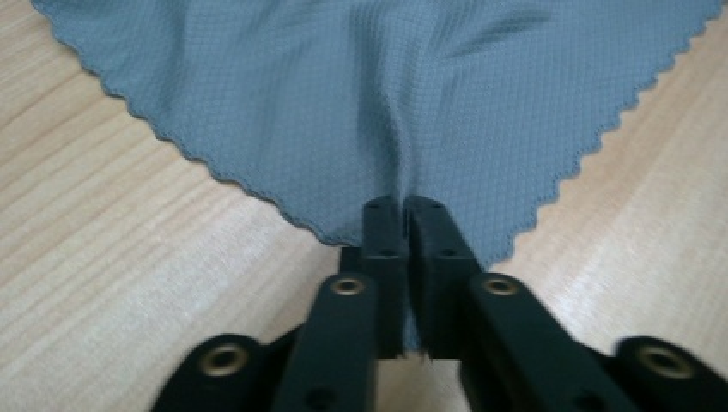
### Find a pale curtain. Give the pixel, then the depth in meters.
I can't see the pale curtain here.

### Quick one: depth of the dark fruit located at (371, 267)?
I'd need a view that shows the dark fruit, and this one doesn't.

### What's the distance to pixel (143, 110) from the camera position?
0.129m

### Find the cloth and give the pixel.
(361, 95)

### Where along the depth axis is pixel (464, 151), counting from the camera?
0.111m

